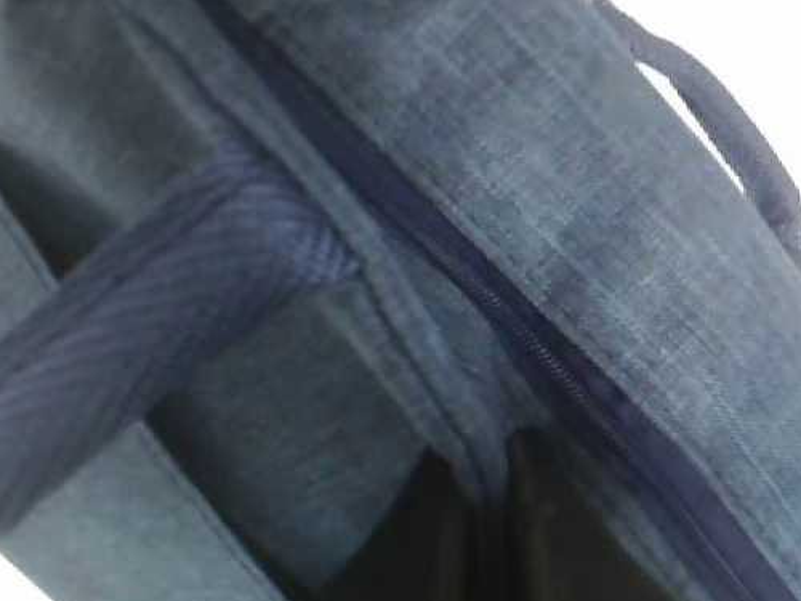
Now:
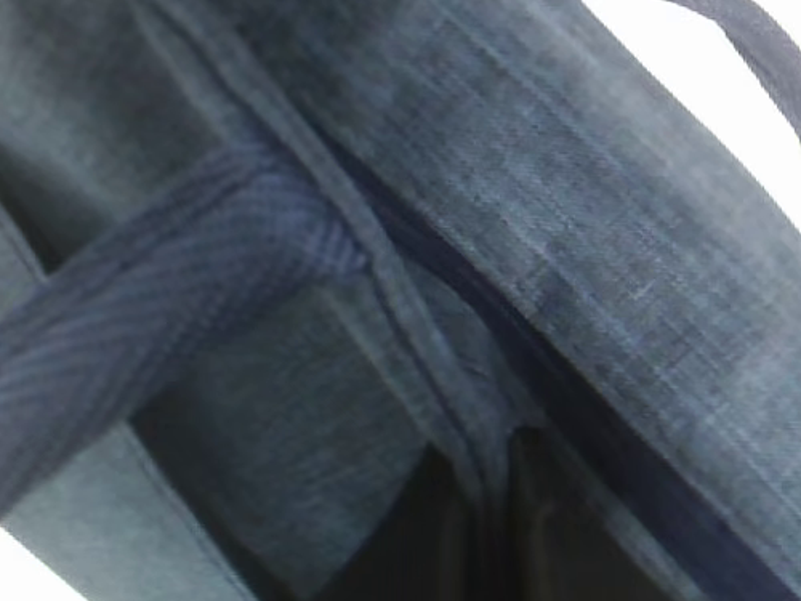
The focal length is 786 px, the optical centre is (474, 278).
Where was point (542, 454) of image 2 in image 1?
on the gripper
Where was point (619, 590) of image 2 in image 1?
on the gripper
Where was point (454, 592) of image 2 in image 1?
on the gripper
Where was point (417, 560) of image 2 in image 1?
on the gripper
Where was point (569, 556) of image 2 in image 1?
on the gripper
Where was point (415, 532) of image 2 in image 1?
on the gripper
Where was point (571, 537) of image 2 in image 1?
on the gripper
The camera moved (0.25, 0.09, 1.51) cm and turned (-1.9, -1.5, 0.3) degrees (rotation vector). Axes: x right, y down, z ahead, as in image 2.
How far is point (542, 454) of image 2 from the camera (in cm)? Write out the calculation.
Match in image 1: it moves with the camera, so can't triangulate
Depth ≈ 10.7 cm
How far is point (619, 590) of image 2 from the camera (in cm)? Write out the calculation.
Match in image 1: it moves with the camera, so can't triangulate
Depth ≈ 7.5 cm
